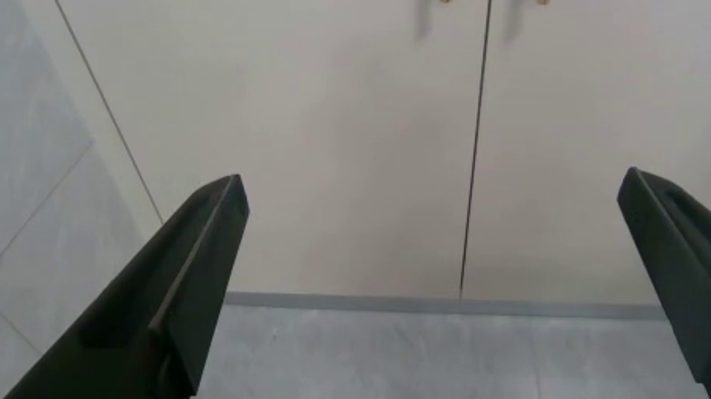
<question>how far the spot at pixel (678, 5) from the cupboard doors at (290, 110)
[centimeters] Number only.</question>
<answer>35.9</answer>
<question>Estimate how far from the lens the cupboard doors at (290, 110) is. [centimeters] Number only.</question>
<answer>51.9</answer>
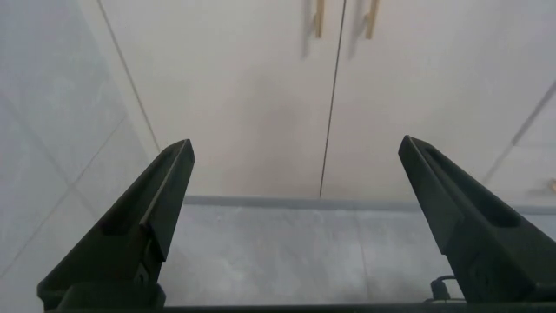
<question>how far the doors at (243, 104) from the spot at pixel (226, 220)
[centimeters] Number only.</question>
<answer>40.1</answer>
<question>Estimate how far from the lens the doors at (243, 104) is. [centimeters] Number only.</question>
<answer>54.9</answer>
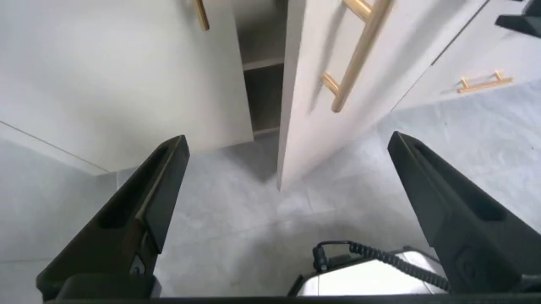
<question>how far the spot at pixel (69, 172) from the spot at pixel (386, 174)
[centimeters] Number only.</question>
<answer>84.1</answer>
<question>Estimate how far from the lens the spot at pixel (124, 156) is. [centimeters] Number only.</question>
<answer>61.8</answer>
